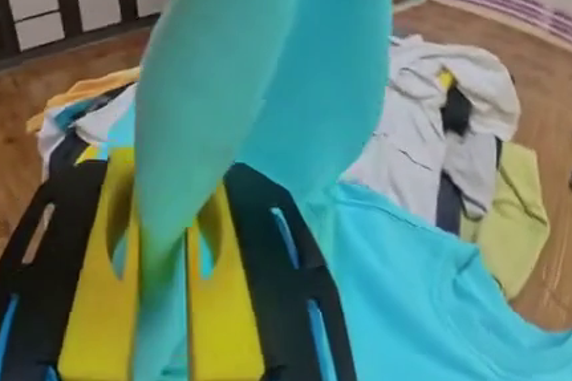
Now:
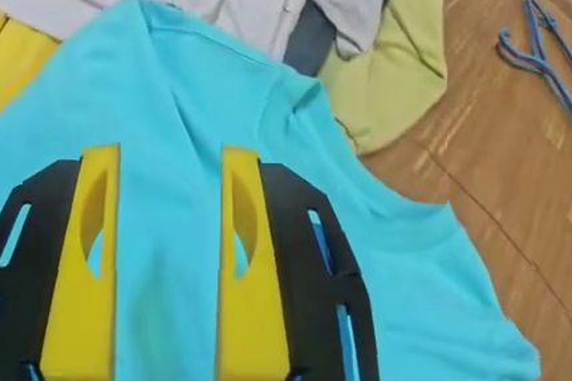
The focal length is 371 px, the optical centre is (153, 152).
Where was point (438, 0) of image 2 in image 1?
[533, 157]
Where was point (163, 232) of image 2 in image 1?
out of view
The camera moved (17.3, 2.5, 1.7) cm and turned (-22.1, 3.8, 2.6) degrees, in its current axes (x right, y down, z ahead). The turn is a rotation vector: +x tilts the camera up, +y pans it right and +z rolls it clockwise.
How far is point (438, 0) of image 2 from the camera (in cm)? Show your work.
Match in image 1: (533, 157)
Lens distortion: too large to triangulate
Depth ≈ 36.8 cm
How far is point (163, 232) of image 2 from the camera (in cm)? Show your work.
Match in image 1: out of view, so can't triangulate
Depth ≈ 25.7 cm
